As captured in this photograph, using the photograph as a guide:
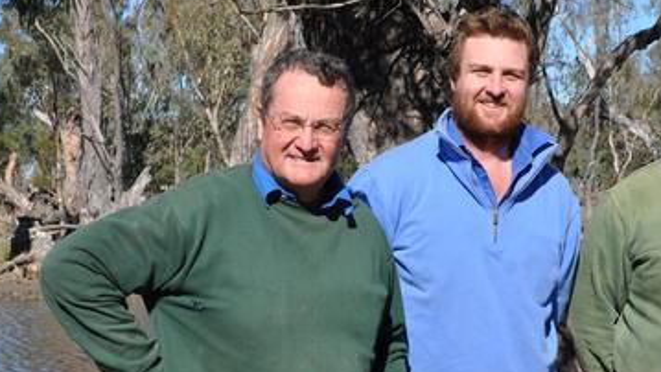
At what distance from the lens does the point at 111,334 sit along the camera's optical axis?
2.27 metres

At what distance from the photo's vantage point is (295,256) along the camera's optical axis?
7.52 feet

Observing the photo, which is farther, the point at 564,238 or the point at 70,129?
the point at 70,129

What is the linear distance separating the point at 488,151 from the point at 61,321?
1.03m

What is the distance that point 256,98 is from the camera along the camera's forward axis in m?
2.51

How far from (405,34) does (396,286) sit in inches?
118

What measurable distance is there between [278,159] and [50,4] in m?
4.63

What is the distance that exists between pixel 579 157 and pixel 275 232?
25.4 m

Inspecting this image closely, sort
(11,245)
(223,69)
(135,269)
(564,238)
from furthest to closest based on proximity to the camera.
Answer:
1. (223,69)
2. (11,245)
3. (564,238)
4. (135,269)

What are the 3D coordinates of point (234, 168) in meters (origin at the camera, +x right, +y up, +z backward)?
(-0.20, 0.04, -2.42)

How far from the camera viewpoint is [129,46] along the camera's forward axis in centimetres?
3141

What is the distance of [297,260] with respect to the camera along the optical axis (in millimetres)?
2287

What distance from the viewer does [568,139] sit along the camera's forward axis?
5.72m

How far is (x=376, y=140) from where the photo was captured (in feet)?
17.6

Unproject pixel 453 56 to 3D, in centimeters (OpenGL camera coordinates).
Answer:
(29, 30, -268)

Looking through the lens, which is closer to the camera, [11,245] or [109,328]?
[109,328]

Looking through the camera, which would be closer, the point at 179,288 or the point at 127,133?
the point at 179,288

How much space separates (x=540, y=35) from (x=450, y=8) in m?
0.48

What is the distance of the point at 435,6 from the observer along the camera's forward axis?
5.37 metres

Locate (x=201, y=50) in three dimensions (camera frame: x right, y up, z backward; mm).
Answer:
(-3070, 3225, -27572)

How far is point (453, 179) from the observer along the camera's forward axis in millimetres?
2634

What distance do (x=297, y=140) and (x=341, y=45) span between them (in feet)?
10.2

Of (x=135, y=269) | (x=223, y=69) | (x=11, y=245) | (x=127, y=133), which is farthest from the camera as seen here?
(x=127, y=133)
